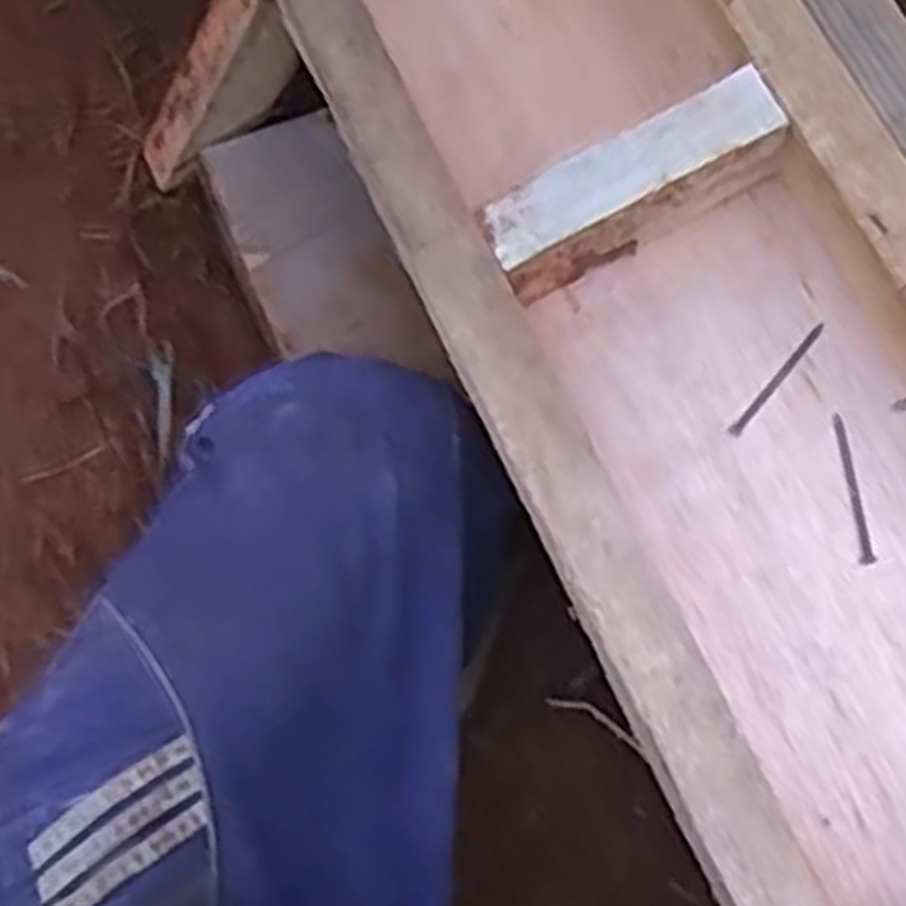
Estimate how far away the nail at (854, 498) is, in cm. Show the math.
Endpoints: (840, 416), (869, 566)
Real size ≈ 7.4 cm
Size in pixels = √((869 - 840)² + (566 - 416)²) = 153 px
Focal length ≈ 1230 px
Depth = focal length × real size / size in pixels = 1230 × 7.4 / 153 = 59.5 cm
